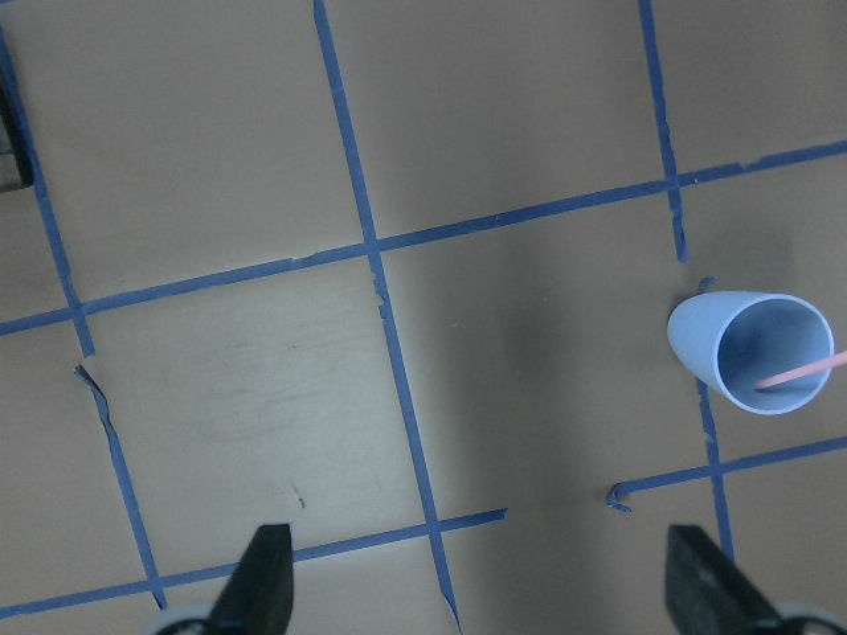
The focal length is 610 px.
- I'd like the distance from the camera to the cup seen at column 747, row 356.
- Approx. 47.4 centimeters.
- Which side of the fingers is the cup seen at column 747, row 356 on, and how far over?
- Right: 23.2 centimeters.
